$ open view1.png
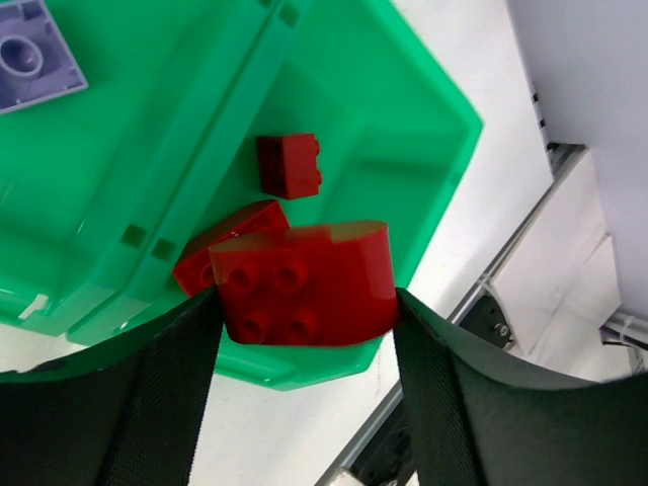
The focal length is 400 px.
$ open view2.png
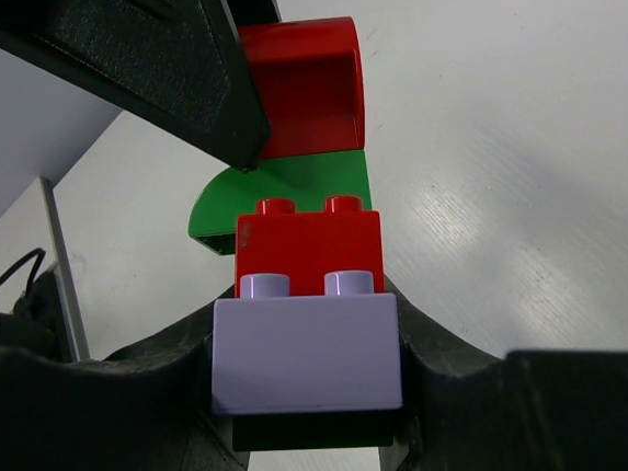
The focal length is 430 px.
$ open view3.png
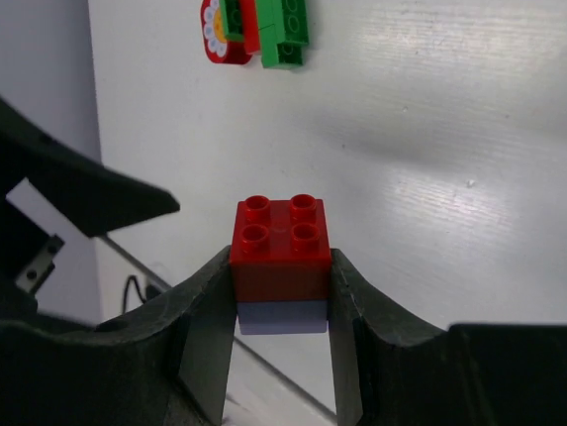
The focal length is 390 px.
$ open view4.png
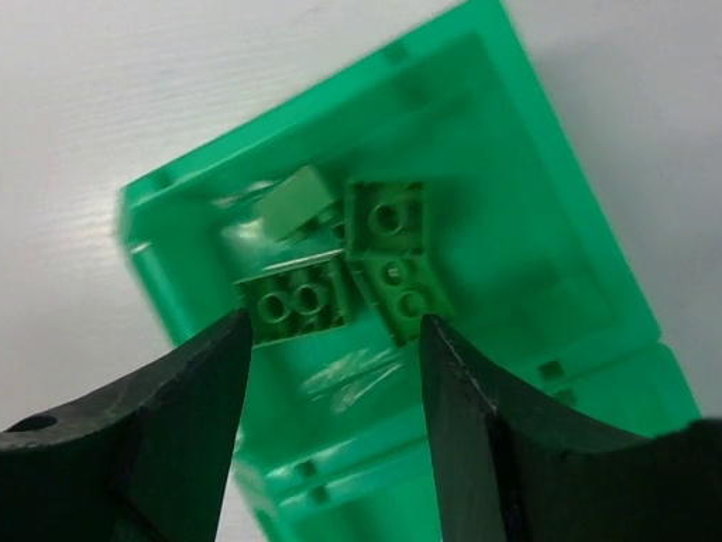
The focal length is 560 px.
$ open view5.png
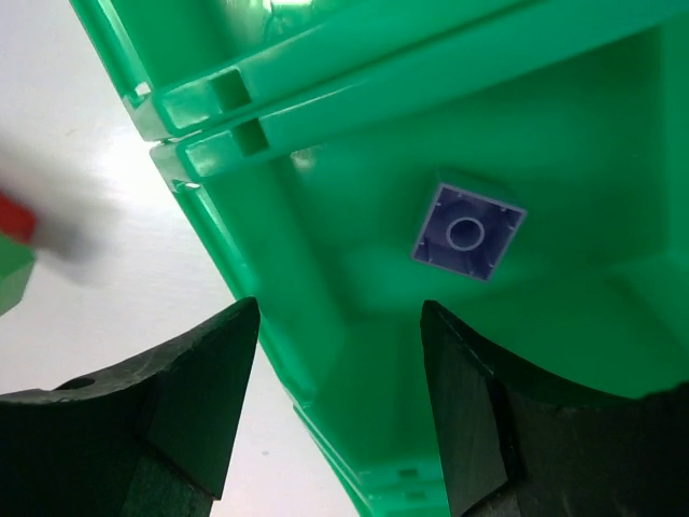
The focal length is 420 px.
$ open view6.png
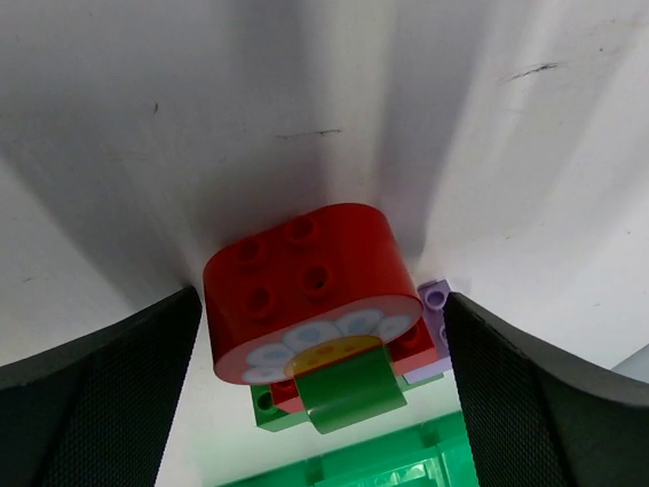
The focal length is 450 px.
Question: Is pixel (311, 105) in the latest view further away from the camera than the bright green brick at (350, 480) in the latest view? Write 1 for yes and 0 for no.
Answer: 0

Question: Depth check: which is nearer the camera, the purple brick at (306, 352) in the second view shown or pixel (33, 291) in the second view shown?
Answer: It's the purple brick at (306, 352) in the second view shown.

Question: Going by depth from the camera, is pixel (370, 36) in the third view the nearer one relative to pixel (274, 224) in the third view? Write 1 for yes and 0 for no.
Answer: 0

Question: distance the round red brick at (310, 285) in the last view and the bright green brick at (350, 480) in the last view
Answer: ~36.2 cm

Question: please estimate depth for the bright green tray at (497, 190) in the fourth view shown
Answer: It's about 23.5 cm away.

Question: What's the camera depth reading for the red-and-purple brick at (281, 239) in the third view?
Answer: Roughly 13.2 cm from the viewpoint.

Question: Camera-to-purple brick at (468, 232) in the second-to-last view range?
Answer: Around 17.1 cm.

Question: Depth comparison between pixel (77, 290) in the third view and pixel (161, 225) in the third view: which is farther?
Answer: Pixel (77, 290) in the third view.

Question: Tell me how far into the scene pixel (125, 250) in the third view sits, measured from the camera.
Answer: It's roughly 70.4 cm from the lens.

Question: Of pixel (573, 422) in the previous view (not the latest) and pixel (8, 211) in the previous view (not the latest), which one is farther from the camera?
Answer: The more distant is pixel (8, 211) in the previous view (not the latest).

